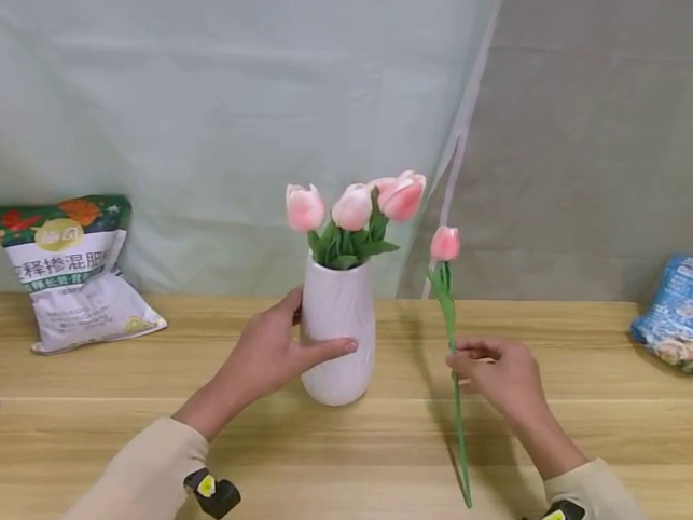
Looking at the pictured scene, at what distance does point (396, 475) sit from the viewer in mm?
560

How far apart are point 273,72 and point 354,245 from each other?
0.230 meters

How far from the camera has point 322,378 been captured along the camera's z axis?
1.842 ft

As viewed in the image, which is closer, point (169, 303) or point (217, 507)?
point (217, 507)

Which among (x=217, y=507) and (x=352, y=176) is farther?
(x=352, y=176)

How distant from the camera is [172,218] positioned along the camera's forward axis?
0.663 m

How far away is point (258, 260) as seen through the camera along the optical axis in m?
0.710

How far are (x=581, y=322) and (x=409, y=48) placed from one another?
50.0 cm

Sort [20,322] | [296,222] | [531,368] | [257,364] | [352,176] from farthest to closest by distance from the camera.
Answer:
1. [20,322]
2. [352,176]
3. [531,368]
4. [257,364]
5. [296,222]

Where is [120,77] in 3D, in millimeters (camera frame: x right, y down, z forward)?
(-234, -209, 537)

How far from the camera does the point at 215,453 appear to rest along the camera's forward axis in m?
0.573

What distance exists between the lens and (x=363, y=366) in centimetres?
55.7

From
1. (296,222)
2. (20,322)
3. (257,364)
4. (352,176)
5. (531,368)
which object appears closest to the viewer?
(296,222)

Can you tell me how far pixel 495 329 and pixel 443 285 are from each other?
184 mm

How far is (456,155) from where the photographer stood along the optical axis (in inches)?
23.56

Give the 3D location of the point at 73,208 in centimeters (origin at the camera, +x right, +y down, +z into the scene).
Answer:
(-33.7, -7.0, 64.5)

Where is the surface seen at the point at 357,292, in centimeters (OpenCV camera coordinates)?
(1.1, 3.4, 47.9)

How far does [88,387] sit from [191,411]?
0.862 ft

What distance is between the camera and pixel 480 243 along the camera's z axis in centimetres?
69.9

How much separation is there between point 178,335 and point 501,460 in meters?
0.445

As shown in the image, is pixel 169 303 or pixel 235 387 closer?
pixel 235 387

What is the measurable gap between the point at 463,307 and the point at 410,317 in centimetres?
8.4

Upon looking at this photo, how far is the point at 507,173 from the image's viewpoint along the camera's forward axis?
618mm
